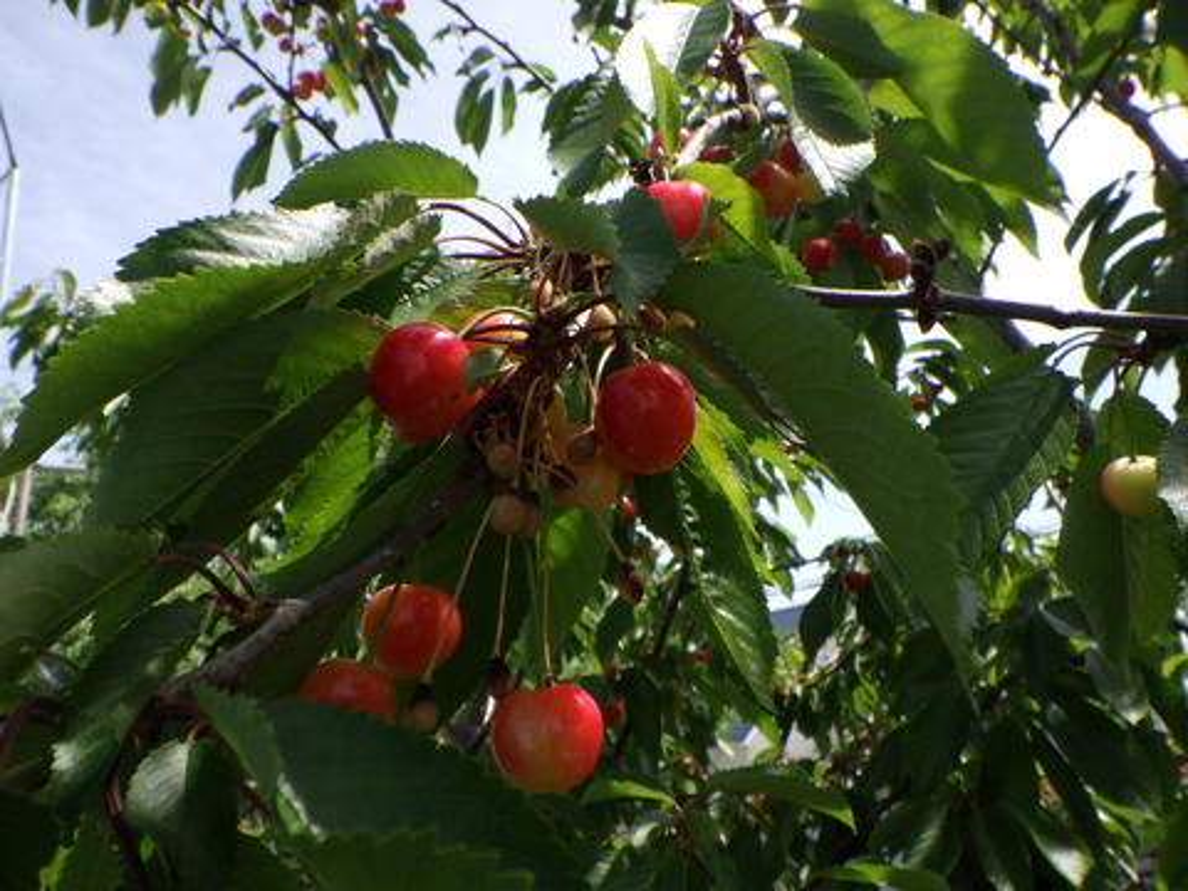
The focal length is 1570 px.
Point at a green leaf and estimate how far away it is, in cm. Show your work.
Location: (842, 426)
Edge pixels: (709, 263), (976, 605)
Apparent size = sqrt((976 - 709)**2 + (605 - 263)**2) = 434 px
Physical size ~ 7.3 cm
Distance from the camera = focal length * physical size / apparent size = 1570 * 7.3 / 434 = 26.4 cm
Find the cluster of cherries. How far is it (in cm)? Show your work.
Location: (518, 491)
Edge pixels: (503, 773), (548, 283)
Apparent size = sqrt((548 - 503)**2 + (773 - 283)**2) = 492 px
Physical size ~ 9.3 cm
Distance from the camera = focal length * physical size / apparent size = 1570 * 9.3 / 492 = 29.7 cm
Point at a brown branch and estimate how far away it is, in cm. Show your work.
Location: (325, 592)
Edge pixels: (164, 699), (481, 483)
Apparent size = sqrt((481 - 164)**2 + (699 - 483)**2) = 384 px
Physical size ~ 6.6 cm
Distance from the camera = focal length * physical size / apparent size = 1570 * 6.6 / 384 = 27.0 cm
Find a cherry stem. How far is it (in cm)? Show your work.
Location: (456, 595)
Edge pixels: (424, 684), (491, 503)
Apparent size = sqrt((491 - 424)**2 + (684 - 503)**2) = 193 px
Physical size ~ 3.6 cm
Distance from the camera = focal length * physical size / apparent size = 1570 * 3.6 / 193 = 29.3 cm
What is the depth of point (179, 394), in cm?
28.6
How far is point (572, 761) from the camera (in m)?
0.29
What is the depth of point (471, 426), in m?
0.30
